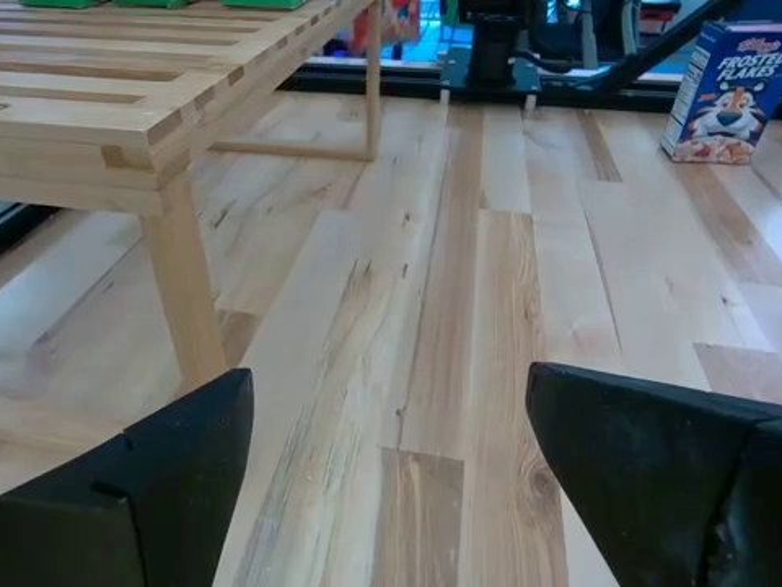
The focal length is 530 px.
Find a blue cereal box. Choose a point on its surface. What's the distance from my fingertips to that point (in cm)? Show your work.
Where the fingertips would meet: at (389, 391), depth ≈ 11.0 cm
Blue cereal box: at (746, 57), depth ≈ 47.4 cm
Ahead = object depth − fingertip depth = 47.4 − 11.0 = 36.4 cm
Right of the fingertips ≈ 35.9 cm
Down from the fingertips ≈ -23.8 cm
Distance = √(ahead² + right² + down²) = √(36.4² + 35.9² + (-23.8)²) = 56.4 cm
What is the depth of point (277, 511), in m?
0.242
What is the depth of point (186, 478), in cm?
7.5
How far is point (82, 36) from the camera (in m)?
0.242
